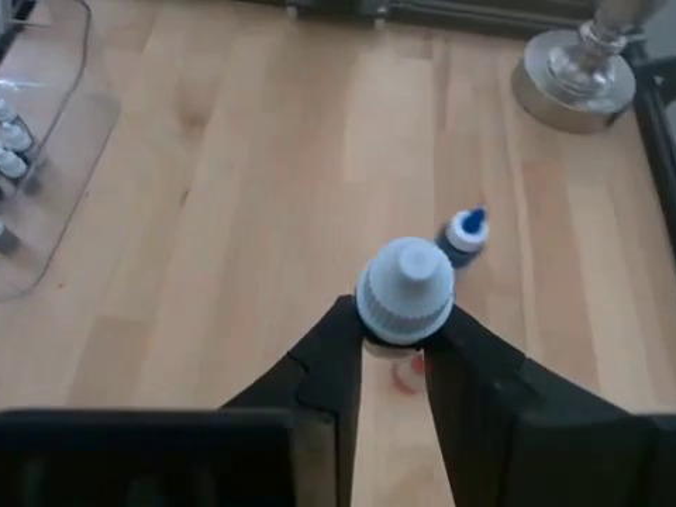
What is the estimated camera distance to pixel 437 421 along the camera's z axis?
9.6cm

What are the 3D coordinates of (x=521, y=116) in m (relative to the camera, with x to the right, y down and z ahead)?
(0.207, -0.155, 0.510)

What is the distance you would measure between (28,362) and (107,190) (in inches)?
6.39

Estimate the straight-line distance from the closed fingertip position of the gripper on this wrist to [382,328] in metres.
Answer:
0.026

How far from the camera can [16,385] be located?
345mm

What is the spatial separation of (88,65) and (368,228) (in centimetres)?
35.5

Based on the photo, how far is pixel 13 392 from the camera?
13.51 inches

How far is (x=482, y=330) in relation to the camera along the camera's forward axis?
88 mm

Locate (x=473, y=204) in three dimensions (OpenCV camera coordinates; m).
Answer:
(0.135, -0.048, 0.452)

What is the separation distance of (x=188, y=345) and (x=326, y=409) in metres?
0.333

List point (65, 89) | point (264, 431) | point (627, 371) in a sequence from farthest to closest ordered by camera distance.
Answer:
point (65, 89) → point (627, 371) → point (264, 431)

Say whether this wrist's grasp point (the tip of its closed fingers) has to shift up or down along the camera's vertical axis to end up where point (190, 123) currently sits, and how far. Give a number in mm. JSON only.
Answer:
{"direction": "up", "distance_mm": 151}

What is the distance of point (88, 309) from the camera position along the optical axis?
1.230ft

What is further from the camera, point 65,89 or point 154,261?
point 65,89

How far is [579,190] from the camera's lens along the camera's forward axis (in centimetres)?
47.0

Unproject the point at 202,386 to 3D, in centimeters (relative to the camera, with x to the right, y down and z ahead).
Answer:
(-10.5, 10.3, 35.5)

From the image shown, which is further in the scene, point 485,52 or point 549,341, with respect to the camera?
point 485,52

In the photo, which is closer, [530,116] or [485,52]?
[530,116]

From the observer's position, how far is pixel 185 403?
349 millimetres

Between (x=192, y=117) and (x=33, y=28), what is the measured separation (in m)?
0.225

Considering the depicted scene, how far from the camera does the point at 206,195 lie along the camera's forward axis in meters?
0.432

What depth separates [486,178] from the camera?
467 mm

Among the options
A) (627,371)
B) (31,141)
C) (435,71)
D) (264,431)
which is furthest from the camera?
(435,71)

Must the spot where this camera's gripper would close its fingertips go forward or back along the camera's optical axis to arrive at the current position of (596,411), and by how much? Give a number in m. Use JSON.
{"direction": "back", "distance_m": 0.051}

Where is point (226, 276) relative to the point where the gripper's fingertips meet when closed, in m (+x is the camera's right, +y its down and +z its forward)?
(-0.108, 0.002, 0.288)

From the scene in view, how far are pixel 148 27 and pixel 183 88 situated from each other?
0.349ft

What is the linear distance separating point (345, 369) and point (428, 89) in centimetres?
49.9
